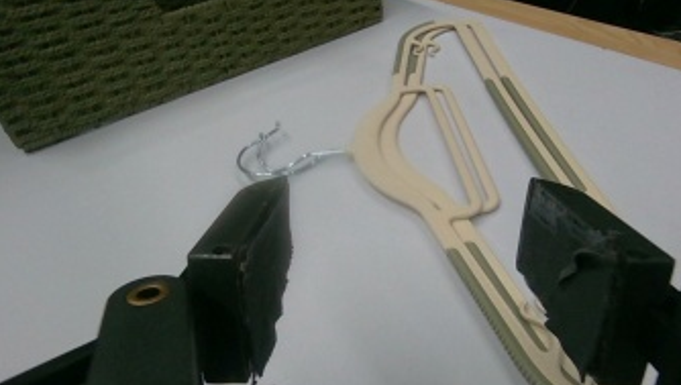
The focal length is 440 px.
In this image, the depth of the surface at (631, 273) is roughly 7 cm.
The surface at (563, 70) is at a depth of 36 cm.
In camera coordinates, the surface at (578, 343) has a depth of 8 cm.
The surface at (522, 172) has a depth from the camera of 28 cm.
